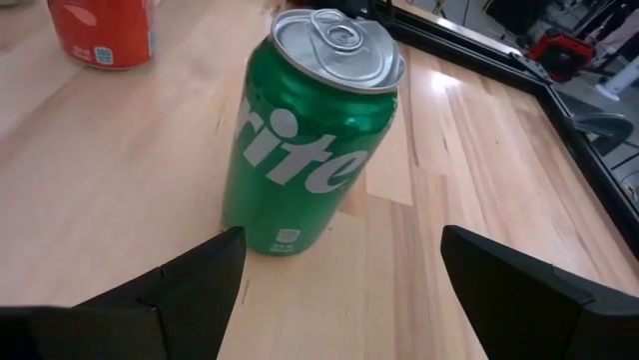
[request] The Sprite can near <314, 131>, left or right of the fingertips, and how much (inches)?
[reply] 0.5 inches left
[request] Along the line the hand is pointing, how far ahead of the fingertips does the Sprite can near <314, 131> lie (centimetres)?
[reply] 1.9 centimetres
